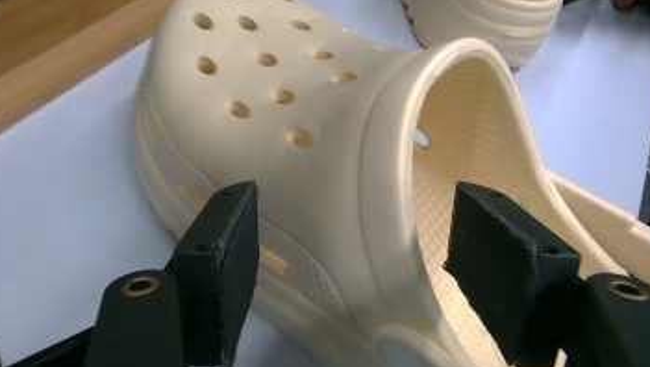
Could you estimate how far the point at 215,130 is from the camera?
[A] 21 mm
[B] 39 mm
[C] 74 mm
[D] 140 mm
D

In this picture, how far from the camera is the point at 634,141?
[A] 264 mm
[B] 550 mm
A

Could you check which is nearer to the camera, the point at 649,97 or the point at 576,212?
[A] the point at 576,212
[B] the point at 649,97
A

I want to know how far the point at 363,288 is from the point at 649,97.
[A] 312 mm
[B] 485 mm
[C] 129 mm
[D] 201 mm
A

